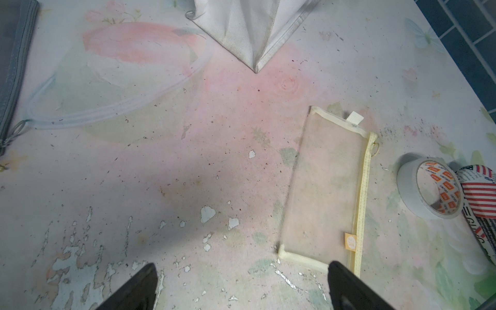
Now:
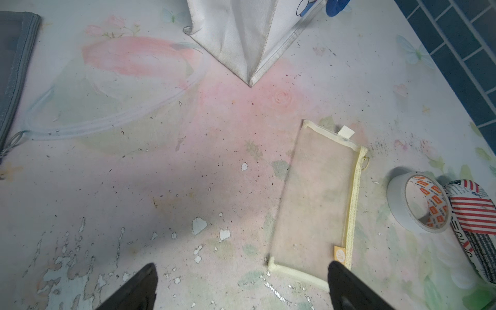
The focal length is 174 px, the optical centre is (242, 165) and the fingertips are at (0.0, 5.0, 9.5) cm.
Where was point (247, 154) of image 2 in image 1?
[254, 142]
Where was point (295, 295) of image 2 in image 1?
[305, 283]
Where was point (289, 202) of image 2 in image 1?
[299, 190]
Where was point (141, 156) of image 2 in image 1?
[147, 144]
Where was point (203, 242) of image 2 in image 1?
[212, 231]
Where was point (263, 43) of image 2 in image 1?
[270, 25]
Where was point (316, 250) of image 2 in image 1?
[326, 238]
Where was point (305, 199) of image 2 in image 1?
[314, 186]
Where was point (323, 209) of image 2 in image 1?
[333, 196]
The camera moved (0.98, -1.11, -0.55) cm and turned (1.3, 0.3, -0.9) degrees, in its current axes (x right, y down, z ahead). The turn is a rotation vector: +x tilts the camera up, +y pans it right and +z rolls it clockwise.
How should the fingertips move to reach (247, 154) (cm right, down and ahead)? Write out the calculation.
Match in image 1: (254, 142)
Lens distortion: small
Without the rotation = (254, 142) rotated by (-1.3, -0.3, 0.9) degrees = (253, 146)
Shift in y = 146 - 154 = -8 px, too small to triangulate
Depth ≈ 26.7 cm
Right of the camera = (x - centre x) × depth / focal length = (247 - 242) × 26.7 / 174 = 0.8 cm
Down from the camera = (y - centre y) × depth / focal length = (154 - 165) × 26.7 / 174 = -1.7 cm
From the fingertips = (right, down, depth) - fingertips = (0.8, -1.7, 26.7) - (0.0, 5.0, 9.5) = (0.8, -6.7, 17.2) cm
Between the fingers? no
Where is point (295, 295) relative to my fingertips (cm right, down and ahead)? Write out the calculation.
Match in image 1: (305, 283)
Lens distortion: small
Without the rotation = (305, 283) rotated by (-1.3, -0.3, 0.9) degrees = (303, 290)
Shift in x = 303 - 295 = 8 px, too small to triangulate
Depth ≈ 22.6 cm
Right of the camera ≈ 6.8 cm
Down from the camera ≈ 15.8 cm
From the fingertips = (right, down, depth) - fingertips = (6.8, 15.8, 22.6) - (0.0, 5.0, 9.5) = (6.8, 10.8, 13.1) cm
Between the fingers? no
